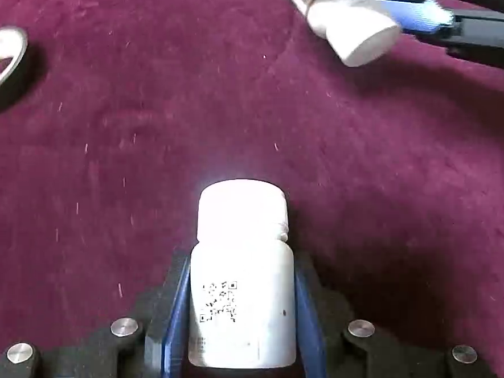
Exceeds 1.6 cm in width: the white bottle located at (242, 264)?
yes
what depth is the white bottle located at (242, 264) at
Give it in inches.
3.9 in.
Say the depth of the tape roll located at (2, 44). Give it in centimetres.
The tape roll located at (2, 44) sits about 16.8 cm away.
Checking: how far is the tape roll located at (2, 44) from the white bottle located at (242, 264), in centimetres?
Close to 19.5 cm.
